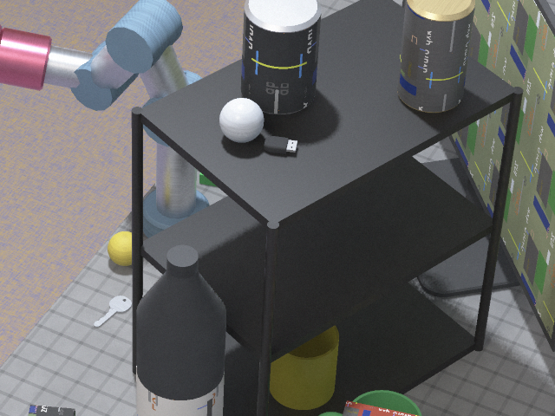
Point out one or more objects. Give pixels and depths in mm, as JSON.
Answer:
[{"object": "mug", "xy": [307, 373], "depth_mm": 2293}, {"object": "ball", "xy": [120, 248], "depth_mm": 2470}]

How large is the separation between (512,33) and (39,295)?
1.636m

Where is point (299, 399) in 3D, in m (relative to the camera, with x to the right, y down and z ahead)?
(0.024, 0.204, 2.321)

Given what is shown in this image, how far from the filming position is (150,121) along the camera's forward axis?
2114 millimetres

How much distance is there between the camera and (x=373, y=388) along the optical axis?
7.741 ft

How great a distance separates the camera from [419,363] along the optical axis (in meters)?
2.390

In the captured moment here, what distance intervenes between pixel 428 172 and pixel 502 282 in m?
0.211

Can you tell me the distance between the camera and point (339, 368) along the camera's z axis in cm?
237.9

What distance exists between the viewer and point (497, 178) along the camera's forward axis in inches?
95.35

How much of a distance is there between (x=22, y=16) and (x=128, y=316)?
78.23 inches

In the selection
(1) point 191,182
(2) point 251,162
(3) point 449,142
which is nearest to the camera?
(2) point 251,162

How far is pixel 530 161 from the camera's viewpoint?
230.7 centimetres

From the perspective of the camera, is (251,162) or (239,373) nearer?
(251,162)

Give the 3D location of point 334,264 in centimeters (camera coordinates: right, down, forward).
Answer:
(5.8, 5.8, 223.8)

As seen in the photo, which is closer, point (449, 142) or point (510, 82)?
point (510, 82)

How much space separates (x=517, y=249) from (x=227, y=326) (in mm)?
390

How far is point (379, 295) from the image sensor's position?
2217 millimetres

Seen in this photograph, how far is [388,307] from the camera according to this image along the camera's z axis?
2452mm
